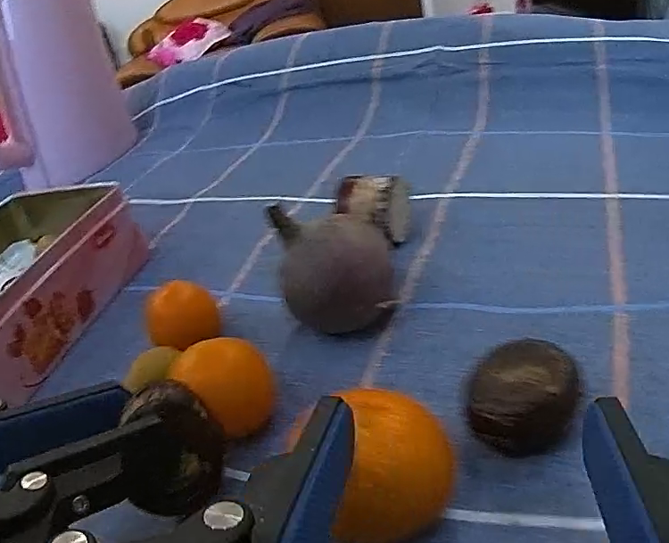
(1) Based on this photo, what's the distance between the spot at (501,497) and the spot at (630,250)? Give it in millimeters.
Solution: 133
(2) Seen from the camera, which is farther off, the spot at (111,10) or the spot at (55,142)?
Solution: spot at (111,10)
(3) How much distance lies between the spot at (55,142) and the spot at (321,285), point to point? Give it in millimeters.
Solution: 411
